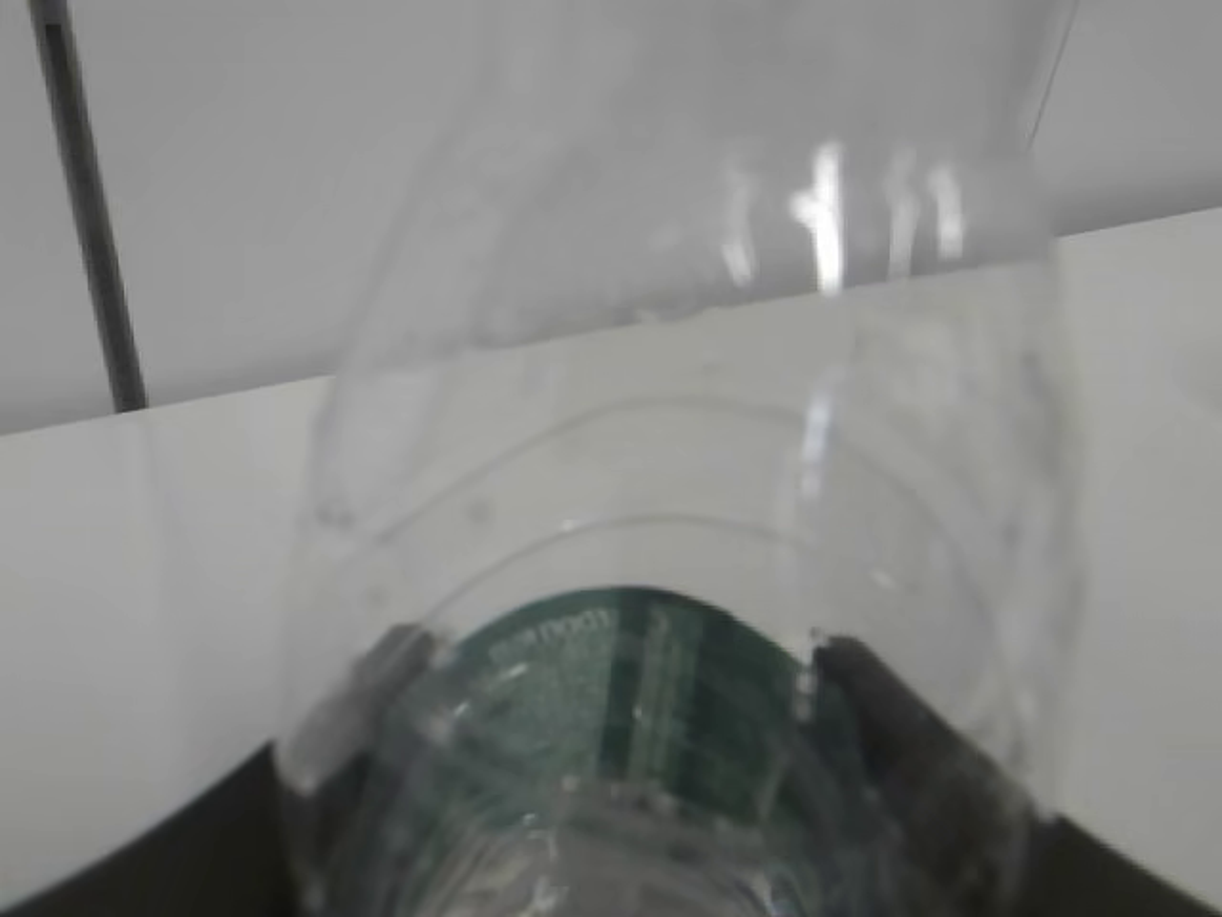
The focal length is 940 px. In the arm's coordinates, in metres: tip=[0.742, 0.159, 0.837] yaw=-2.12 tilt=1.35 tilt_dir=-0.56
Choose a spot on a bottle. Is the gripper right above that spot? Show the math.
Bottle: pixel (650, 383)
Spot straight below the gripper: below the image
Offset right in the image ≈ 0.016 m
Offset up in the image ≈ 0.208 m
Image right, in the arm's axes = (cos(yaw), sin(yaw)) = (cos(-2.12), sin(-2.12)) = (-0.522, -0.853)
Image up, in the arm's axes = (-sin(yaw), cos(yaw)) = (0.853, -0.522)
Move = offset right · image right + offset up · image up = 0.016 · (-0.522, -0.853) + 0.208 · (0.853, -0.522) = (0.169, -0.122) m
Goal = tip + move = (0.742, 0.159) + (0.169, -0.122) = (0.911, 0.037) m
Length of the move = √(0.169² + (-0.122)²) = 0.208 m
Lined up (within 0.02 m)? 0.208 ≥ 0.02, so no
